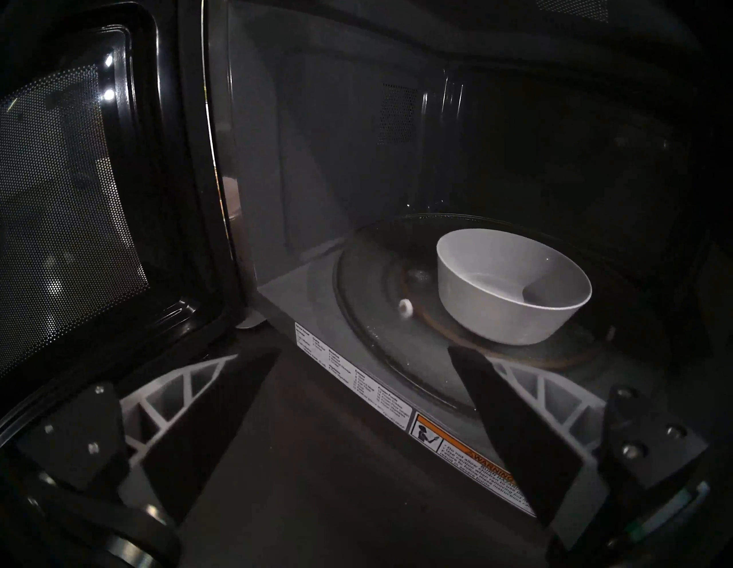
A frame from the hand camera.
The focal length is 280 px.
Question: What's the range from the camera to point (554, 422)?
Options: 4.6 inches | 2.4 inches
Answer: 2.4 inches

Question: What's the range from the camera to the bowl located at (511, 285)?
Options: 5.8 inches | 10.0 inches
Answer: 10.0 inches

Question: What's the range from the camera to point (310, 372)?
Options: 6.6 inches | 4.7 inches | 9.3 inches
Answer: 9.3 inches

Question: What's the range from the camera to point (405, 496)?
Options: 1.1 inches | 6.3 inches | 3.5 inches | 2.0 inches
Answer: 6.3 inches

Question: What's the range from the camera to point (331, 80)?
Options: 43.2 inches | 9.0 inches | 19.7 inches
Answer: 9.0 inches

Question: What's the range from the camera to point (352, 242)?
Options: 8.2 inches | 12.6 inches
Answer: 12.6 inches

